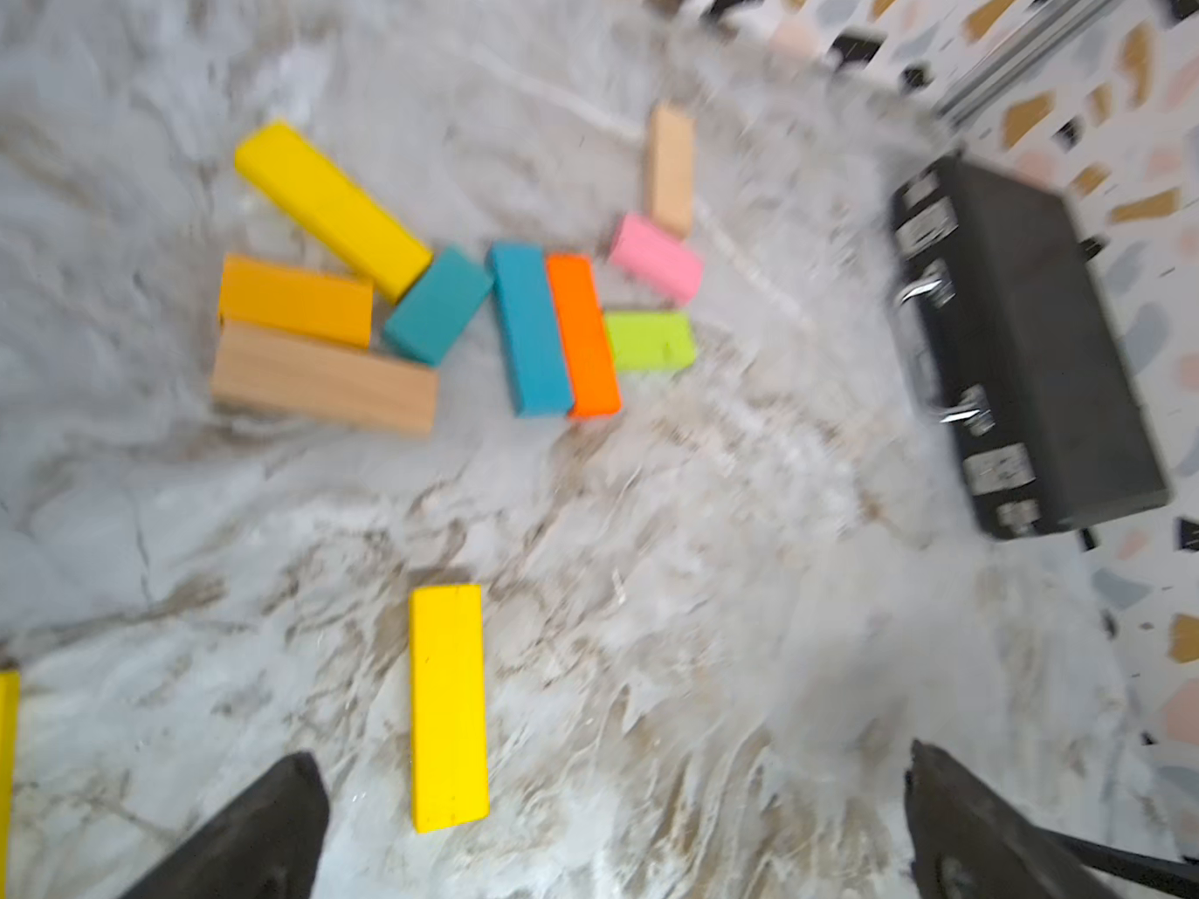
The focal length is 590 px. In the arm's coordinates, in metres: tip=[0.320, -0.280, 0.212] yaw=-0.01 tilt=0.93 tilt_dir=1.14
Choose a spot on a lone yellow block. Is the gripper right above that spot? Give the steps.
Lone yellow block: at (451, 708)
Spot straight below the gripper: (396, 720)
Error right in the picture: about 0.020 m
Error up in the picture: about 0.005 m
Picture right, in the arm's axes = (cos(yaw), sin(yaw)) = (cos(-0.01), sin(-0.01)) = (1.000, -0.010)
Picture up, in the arm's axes = (-sin(yaw), cos(yaw)) = (0.010, 1.000)
Move = error right * picture right + error up * picture up = 0.020 * (1.000, -0.010) + 0.005 * (0.010, 1.000) = (0.020, 0.005) m
Goal = tip + move = (0.320, -0.280) + (0.020, 0.005) = (0.340, -0.275) m
Distance to move = sqrt(0.020^2 + 0.005^2) = 0.021 m
Lined up (within 0.02 m)? 0.021 >= 0.02, so no
